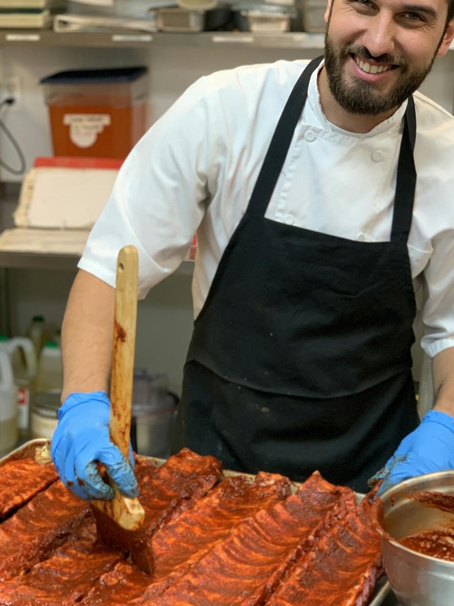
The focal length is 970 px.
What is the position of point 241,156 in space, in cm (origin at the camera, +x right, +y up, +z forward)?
(3, 30, 199)

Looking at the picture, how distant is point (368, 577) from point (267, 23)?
8.54 ft

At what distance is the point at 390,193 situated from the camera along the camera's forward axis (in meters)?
2.04

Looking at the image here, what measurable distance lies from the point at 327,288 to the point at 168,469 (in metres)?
0.50

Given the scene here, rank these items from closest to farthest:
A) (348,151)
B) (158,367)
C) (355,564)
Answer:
1. (355,564)
2. (348,151)
3. (158,367)

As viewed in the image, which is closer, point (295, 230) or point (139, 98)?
point (295, 230)

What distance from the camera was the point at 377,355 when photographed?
2.08 metres

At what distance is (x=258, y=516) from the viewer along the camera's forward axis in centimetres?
164

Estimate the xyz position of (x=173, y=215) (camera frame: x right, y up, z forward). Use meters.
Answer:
(-0.11, 0.17, 1.96)

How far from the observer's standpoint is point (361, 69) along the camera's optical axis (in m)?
1.80

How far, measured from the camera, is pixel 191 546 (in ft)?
5.22

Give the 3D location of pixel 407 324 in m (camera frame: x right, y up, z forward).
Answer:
(0.39, -0.05, 2.11)

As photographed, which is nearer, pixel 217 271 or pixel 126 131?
pixel 217 271

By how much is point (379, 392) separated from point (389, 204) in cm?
41

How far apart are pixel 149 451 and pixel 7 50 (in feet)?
6.14

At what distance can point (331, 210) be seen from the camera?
6.58 feet

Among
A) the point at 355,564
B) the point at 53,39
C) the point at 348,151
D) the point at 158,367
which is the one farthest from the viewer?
the point at 158,367

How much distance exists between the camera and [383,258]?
201 cm

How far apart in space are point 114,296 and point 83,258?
11 cm

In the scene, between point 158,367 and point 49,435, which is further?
point 158,367

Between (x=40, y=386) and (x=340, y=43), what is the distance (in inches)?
102

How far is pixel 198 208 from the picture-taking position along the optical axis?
2006mm

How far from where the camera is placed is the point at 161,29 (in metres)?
3.68
